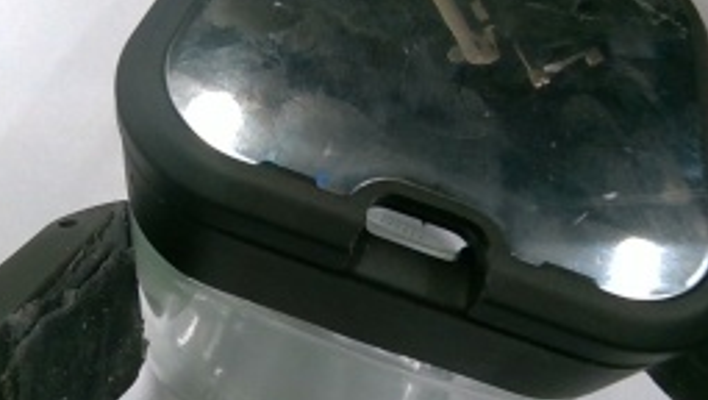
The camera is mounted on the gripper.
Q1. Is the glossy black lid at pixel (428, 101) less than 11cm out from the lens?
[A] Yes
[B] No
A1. [A]

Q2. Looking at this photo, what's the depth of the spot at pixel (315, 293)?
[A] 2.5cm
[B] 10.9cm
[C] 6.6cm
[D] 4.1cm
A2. [C]

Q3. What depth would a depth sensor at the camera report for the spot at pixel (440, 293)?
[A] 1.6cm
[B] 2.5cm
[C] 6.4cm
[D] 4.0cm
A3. [C]

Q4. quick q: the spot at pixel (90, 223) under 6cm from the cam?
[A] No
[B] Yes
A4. [A]

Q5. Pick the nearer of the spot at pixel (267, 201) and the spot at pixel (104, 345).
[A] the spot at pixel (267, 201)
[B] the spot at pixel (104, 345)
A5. [A]

